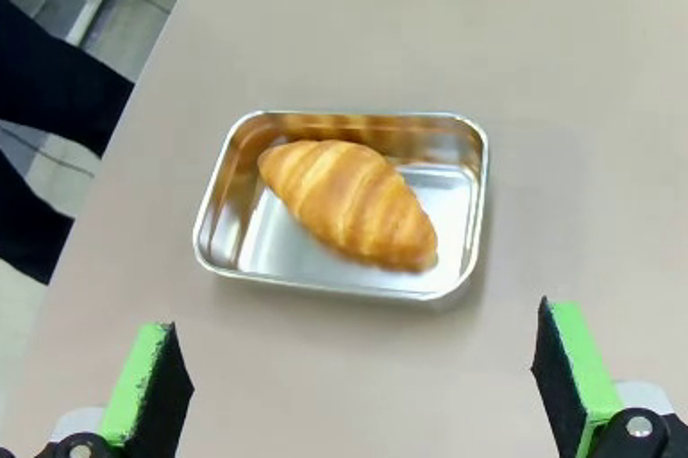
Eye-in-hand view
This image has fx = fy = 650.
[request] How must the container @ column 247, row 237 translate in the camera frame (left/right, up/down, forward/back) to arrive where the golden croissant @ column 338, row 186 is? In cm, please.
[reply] 6.7 centimetres right, 4.0 centimetres up, 4.4 centimetres back
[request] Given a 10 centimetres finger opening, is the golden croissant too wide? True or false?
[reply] false
